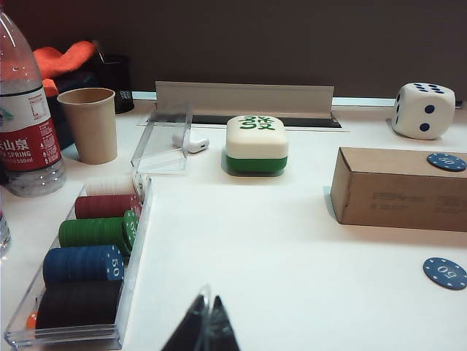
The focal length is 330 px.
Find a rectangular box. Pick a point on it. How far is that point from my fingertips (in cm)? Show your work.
Where the fingertips would meet: at (207, 309), depth ≈ 9.5 cm
Rectangular box: at (383, 188), depth ≈ 34.9 cm
Ahead = object depth - fingertip depth = 34.9 - 9.5 = 25.4 cm
Right of the fingertips ≈ 16.0 cm
Down from the fingertips ≈ -2.5 cm
Straight-line distance = √(ahead² + right² + down²) = √(25.4² + 16.0² + (-2.5)²) = 30.1 cm
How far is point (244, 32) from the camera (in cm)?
67.8
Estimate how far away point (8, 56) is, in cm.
34.4
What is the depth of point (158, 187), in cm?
43.4
